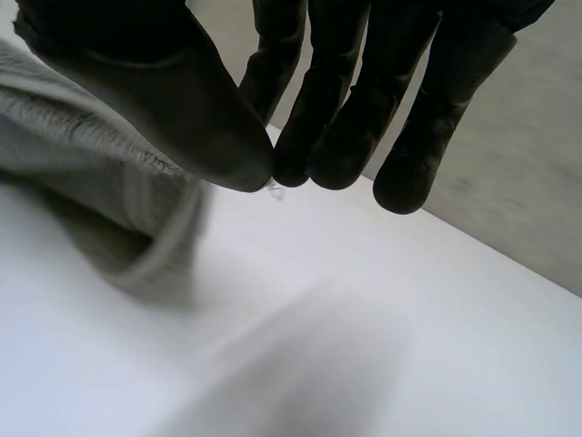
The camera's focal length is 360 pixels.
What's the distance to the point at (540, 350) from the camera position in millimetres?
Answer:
393
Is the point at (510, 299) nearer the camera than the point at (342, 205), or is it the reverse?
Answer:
point at (510, 299)
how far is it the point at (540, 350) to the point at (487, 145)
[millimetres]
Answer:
334
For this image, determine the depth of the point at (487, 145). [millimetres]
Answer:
588
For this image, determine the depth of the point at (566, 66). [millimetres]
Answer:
511
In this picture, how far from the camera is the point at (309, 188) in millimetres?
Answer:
579
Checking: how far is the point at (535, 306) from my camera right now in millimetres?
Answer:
479
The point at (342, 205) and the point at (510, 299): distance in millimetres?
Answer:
263
